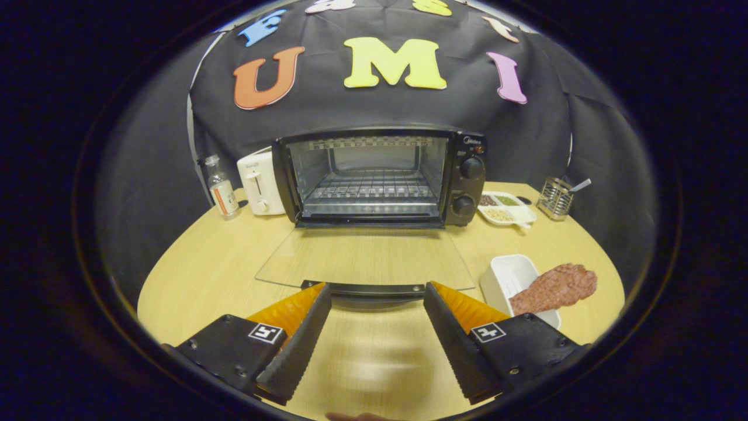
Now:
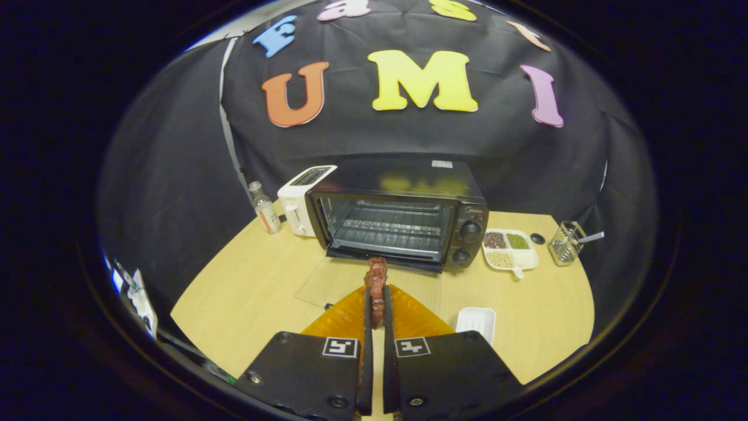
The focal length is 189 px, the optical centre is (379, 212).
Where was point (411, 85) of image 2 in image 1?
[383, 65]
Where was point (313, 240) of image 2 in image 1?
[277, 218]
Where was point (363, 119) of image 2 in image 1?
[332, 96]
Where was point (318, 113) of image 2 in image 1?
[286, 93]
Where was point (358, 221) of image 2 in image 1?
[331, 188]
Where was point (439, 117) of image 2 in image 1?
[409, 94]
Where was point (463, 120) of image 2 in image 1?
[432, 97]
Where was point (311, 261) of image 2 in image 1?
[275, 240]
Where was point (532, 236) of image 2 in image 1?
[518, 198]
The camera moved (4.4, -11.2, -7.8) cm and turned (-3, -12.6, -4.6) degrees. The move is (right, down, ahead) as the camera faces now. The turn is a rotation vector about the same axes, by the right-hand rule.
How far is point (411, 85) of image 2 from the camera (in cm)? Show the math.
Same point in image 1: (383, 65)
Lens distortion: too large to triangulate
Estimated depth ≈ 47.3 cm
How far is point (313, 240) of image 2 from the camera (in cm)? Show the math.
Same point in image 1: (277, 218)
Lens distortion: too large to triangulate
Estimated depth ≈ 50.8 cm
